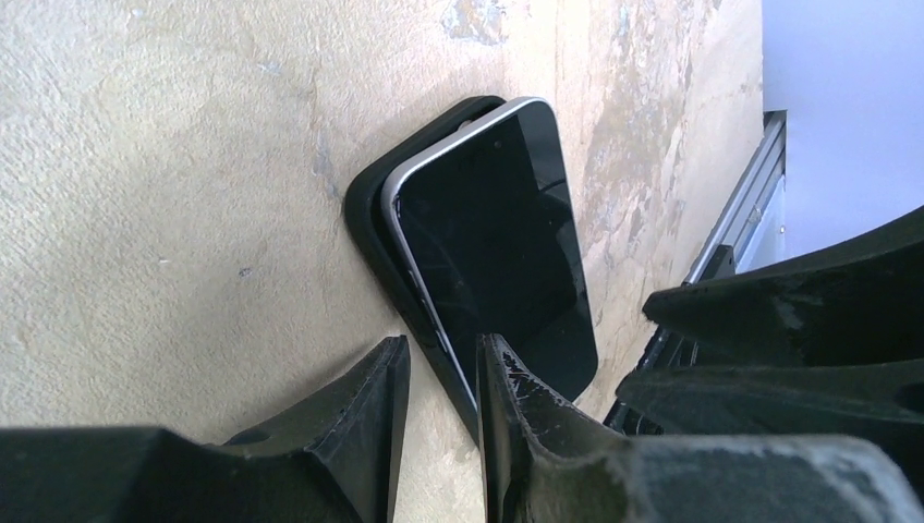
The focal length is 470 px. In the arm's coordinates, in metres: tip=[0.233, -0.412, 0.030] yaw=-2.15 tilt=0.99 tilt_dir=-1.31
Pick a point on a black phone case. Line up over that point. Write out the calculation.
Black phone case: pixel (372, 207)
Going straight down, the gripper lands at: (424, 338)
Offset right in the image ≈ -0.018 m
Offset up in the image ≈ 0.043 m
Image right, in the arm's axes = (cos(yaw), sin(yaw)) = (cos(-2.15), sin(-2.15)) = (-0.547, -0.837)
Image up, in the arm's axes = (-sin(yaw), cos(yaw)) = (0.837, -0.547)
Move = offset right × image right + offset up × image up = -0.018 × (-0.547, -0.837) + 0.043 × (0.837, -0.547) = (0.046, -0.008) m
Goal = tip + move = (0.233, -0.412) + (0.046, -0.008) = (0.279, -0.420) m
Length of the move = √(0.046² + (-0.008)²) = 0.047 m
Lined up to begin with (within 0.02 m)? 0.047 ≥ 0.02, so no
